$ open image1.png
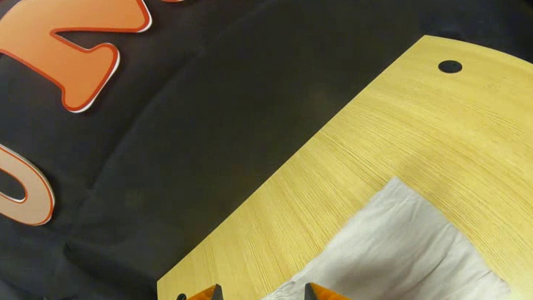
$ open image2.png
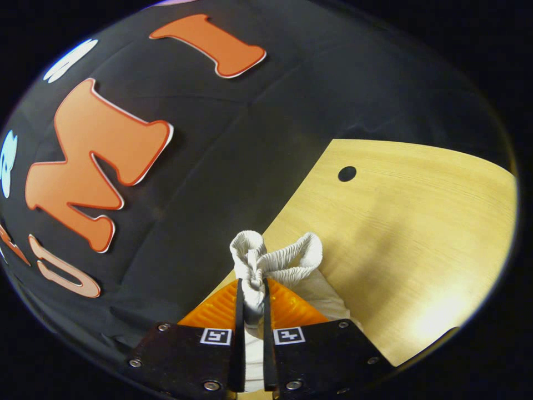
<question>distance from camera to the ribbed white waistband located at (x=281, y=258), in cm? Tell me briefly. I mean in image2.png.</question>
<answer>Somewhere near 16.2 cm.</answer>
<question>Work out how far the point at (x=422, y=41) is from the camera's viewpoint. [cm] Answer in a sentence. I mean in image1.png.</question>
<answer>The depth is 43.8 cm.</answer>
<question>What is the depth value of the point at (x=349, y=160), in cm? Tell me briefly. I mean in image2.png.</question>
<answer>Roughly 42.7 cm.</answer>
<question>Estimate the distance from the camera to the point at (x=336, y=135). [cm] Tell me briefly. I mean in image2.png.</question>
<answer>Close to 51.7 cm.</answer>
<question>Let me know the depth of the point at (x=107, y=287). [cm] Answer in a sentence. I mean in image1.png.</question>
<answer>It's roughly 48.3 cm from the lens.</answer>
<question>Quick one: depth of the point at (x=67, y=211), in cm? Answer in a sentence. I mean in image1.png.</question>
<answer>It's about 36.9 cm away.</answer>
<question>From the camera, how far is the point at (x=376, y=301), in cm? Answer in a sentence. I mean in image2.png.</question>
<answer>The point at (x=376, y=301) sits about 20.0 cm away.</answer>
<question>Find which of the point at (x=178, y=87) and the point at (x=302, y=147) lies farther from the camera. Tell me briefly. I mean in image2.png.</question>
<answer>Farther: the point at (x=302, y=147)</answer>
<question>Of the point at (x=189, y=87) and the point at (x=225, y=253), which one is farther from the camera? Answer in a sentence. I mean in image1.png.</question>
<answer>The point at (x=225, y=253) is further away.</answer>
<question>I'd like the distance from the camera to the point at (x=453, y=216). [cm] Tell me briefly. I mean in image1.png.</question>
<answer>Close to 22.3 cm.</answer>
